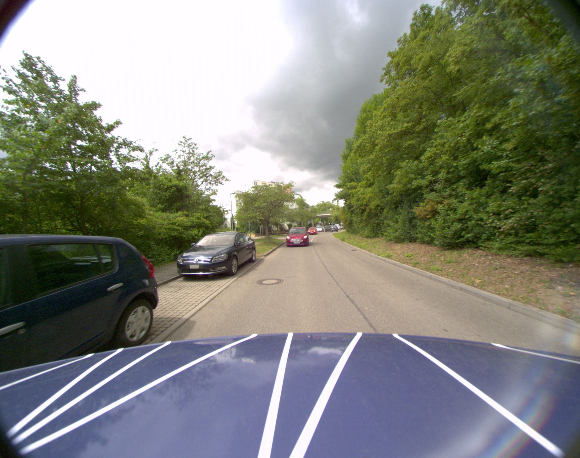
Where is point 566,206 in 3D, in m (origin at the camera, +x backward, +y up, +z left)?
(-4.03, 0.49, -5.43)

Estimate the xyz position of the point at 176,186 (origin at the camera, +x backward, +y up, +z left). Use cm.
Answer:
(-1515, 330, 850)

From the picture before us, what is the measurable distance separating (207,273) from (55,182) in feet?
16.5

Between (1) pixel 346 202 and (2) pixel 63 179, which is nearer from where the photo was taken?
(2) pixel 63 179

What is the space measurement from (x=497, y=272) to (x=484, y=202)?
216cm

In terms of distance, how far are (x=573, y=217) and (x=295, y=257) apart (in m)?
9.65

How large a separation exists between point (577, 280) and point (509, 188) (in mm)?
2681

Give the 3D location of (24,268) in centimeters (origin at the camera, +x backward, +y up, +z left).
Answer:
(-175, -32, 229)

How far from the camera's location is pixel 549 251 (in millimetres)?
4577

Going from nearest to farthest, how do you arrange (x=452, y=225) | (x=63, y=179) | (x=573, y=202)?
(x=573, y=202)
(x=63, y=179)
(x=452, y=225)

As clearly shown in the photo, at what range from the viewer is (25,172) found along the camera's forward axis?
495 cm

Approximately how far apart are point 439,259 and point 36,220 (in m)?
12.4

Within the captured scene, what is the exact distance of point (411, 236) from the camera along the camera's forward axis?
9025mm

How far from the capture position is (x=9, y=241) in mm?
5253

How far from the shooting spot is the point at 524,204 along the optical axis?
4.99 metres

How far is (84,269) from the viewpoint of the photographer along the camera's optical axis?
2241mm

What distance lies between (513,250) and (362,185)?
11.7 metres

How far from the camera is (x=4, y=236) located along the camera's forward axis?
199 inches

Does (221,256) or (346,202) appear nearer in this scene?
(221,256)

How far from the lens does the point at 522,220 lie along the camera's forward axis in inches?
188

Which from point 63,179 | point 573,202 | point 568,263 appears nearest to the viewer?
point 573,202

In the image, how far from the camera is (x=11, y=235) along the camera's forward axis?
5.46 metres

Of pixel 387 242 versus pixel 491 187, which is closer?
pixel 491 187
